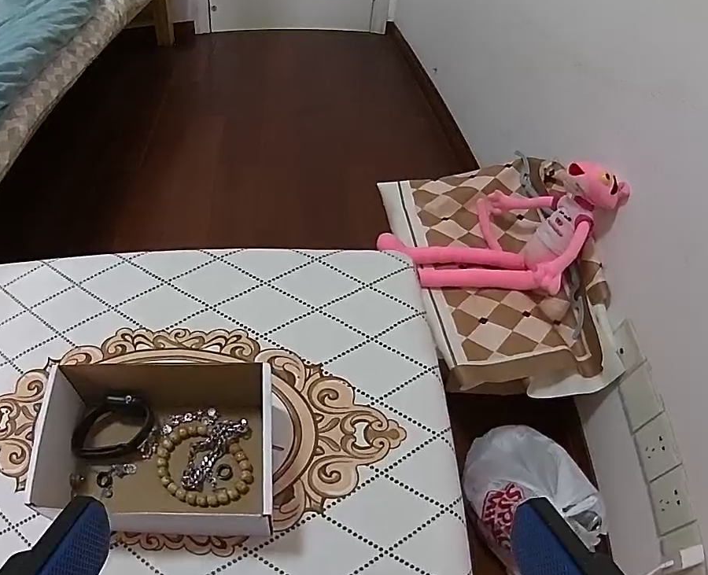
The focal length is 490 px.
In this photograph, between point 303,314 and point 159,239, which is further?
point 159,239

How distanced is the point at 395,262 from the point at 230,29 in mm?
2164

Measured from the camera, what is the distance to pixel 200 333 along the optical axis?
0.456m

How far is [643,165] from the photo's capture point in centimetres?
67.6

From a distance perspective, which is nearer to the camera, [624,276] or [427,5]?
[624,276]

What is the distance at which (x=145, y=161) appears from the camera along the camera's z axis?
137.1 cm

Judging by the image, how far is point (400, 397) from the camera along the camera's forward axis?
1.426 feet

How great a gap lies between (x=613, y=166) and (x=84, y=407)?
86.4 cm

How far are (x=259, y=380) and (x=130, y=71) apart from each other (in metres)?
1.985

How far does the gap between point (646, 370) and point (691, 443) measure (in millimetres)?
149

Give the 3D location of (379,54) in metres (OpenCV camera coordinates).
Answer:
(0.137, -1.093, 2.084)

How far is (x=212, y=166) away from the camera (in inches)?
54.08

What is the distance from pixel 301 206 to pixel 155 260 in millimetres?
803

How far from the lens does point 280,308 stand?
48.6 cm

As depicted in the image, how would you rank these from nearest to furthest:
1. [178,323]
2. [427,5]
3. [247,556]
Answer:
[247,556] → [178,323] → [427,5]

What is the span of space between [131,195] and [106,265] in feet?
2.836

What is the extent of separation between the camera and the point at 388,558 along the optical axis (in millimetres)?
337

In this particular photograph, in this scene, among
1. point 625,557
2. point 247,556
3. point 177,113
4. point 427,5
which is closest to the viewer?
point 247,556

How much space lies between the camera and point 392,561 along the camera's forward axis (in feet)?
1.102

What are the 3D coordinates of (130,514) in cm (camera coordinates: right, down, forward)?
(-14.9, 14.9, 27.3)

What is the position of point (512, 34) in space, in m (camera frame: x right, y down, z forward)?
(0.410, -0.656, 1.073)

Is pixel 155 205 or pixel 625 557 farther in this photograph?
pixel 155 205

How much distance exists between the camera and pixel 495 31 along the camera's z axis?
116.6 centimetres
